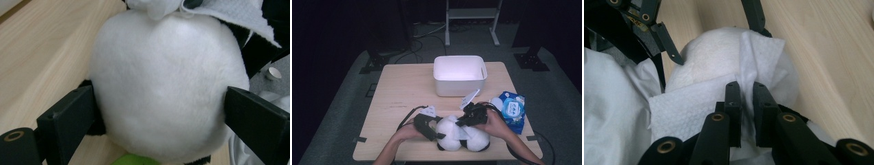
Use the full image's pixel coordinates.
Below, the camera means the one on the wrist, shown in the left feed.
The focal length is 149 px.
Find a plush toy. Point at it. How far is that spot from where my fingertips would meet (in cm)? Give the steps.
Where the fingertips would meet: pixel (157, 92), depth ≈ 11.4 cm
Plush toy: pixel (164, 89), depth ≈ 7.3 cm
Forward = object depth − fingertip depth = 7.3 − 11.4 = -4.1 cm
Right of the fingertips ≈ 0.0 cm
Down from the fingertips ≈ -0.4 cm
Straight-line distance = √(forward² + right² + down²) = √((-4.1)² + 0.0² + (-0.4)²) = 4.1 cm
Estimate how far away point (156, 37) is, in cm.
8.6
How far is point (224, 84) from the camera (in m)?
0.082
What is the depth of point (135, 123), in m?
0.077
